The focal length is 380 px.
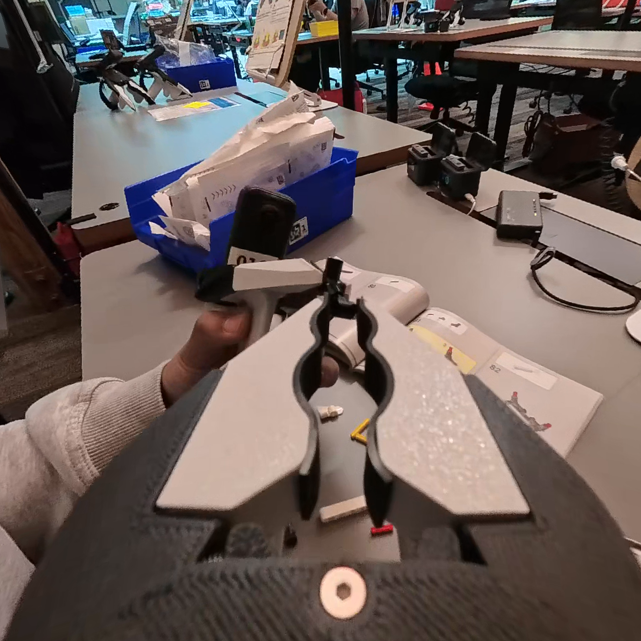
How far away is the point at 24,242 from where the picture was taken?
1.649 meters

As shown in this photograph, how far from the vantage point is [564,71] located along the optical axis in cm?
162.2

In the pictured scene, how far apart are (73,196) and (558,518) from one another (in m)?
0.934

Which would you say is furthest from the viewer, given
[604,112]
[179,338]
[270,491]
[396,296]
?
[604,112]

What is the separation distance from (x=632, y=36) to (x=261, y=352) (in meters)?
2.600

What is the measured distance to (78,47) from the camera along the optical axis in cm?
425.7

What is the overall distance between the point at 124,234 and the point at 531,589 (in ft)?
2.476

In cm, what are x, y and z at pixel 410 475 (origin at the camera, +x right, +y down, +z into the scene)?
(1.7, 2.9, 6.7)

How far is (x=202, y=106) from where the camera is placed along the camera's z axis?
1386 mm

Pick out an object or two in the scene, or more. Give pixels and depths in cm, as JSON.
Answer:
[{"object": "instruction booklet", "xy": [495, 367], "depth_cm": 35.3}]

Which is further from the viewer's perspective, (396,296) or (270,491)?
(396,296)

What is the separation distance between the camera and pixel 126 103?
1483 millimetres

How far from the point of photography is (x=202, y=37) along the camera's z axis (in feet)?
11.934

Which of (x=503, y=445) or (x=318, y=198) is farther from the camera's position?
(x=318, y=198)

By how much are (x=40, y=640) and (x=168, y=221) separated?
1.681 feet

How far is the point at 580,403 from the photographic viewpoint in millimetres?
312

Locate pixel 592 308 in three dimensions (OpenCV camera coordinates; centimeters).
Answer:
(30.1, -1.2, 39.7)

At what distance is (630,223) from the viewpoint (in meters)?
0.527
